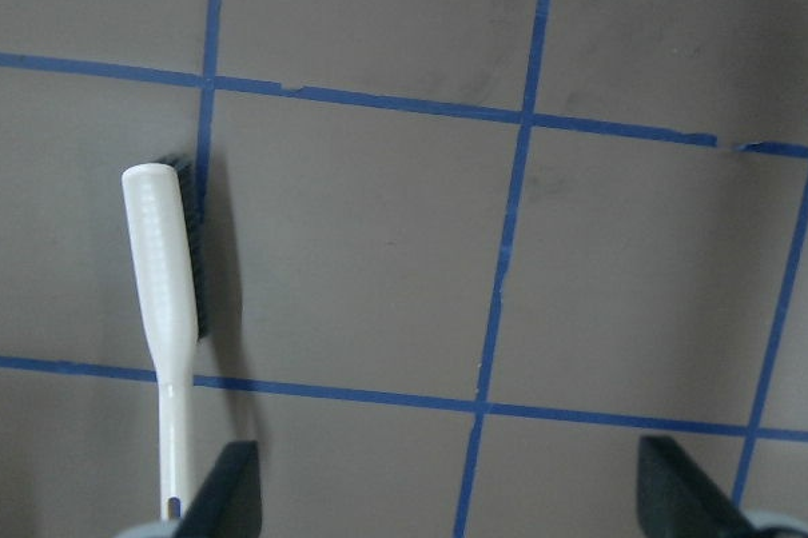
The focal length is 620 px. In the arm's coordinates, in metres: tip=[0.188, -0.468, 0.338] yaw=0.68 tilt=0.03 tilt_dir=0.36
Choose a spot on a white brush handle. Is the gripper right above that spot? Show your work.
White brush handle: pixel (151, 188)
Going straight down, the gripper lands at: (405, 259)
Gap right in the picture: about -0.174 m
Gap up in the picture: about 0.062 m
Picture right, in the arm's axes = (cos(yaw), sin(yaw)) = (cos(0.68), sin(0.68)) = (0.778, 0.629)
Picture up, in the arm's axes = (-sin(yaw), cos(yaw)) = (-0.629, 0.778)
Move = gap right * picture right + gap up * picture up = -0.174 * (0.778, 0.629) + 0.062 * (-0.629, 0.778) = (-0.174, -0.061) m
New position = tip + move = (0.188, -0.468) + (-0.174, -0.061) = (0.014, -0.529) m
Length of the move = sqrt((-0.174)^2 + (-0.061)^2) = 0.184 m
Lined up (within 0.02 m)? 0.184 >= 0.02, so no
